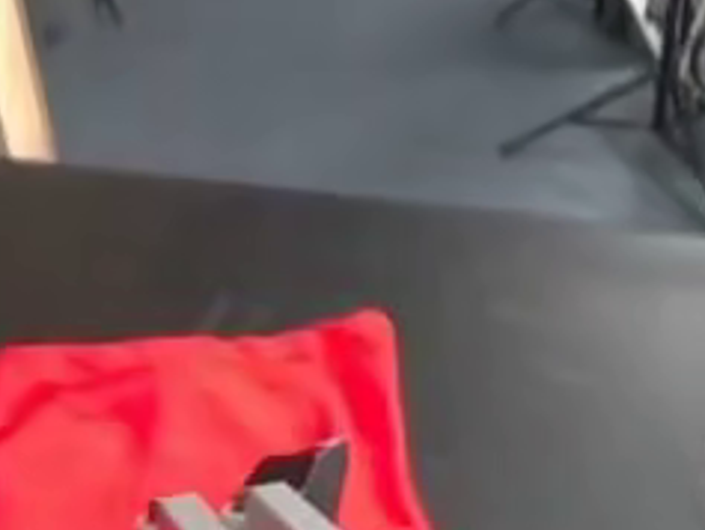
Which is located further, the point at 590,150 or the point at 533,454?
the point at 590,150

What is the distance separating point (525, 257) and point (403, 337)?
0.243 feet

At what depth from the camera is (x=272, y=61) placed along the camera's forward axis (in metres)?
2.929

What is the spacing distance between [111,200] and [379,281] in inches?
5.53

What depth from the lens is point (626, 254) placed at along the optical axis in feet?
1.332

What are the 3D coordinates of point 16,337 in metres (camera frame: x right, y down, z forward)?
(-0.120, 0.026, 0.377)

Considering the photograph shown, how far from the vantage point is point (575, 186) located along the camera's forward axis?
2186 millimetres

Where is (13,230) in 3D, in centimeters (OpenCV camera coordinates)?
(-14.2, -1.5, 44.2)

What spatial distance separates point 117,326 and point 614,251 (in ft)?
0.661

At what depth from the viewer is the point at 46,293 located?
0.401 m

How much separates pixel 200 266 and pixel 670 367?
0.192m

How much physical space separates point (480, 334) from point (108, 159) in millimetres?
2162

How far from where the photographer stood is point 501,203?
2.131m

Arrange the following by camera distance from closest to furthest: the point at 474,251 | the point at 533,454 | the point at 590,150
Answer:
1. the point at 533,454
2. the point at 474,251
3. the point at 590,150

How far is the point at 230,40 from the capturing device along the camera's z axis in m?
3.086

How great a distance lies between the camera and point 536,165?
90.01 inches

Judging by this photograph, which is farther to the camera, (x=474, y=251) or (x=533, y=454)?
(x=474, y=251)

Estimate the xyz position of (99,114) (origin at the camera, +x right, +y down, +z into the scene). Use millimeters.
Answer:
(-642, -392, 2642)

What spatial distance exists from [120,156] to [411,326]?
2140mm

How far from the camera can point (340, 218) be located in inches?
17.30

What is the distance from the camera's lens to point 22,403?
31.7cm

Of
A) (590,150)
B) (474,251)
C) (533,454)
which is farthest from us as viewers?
(590,150)
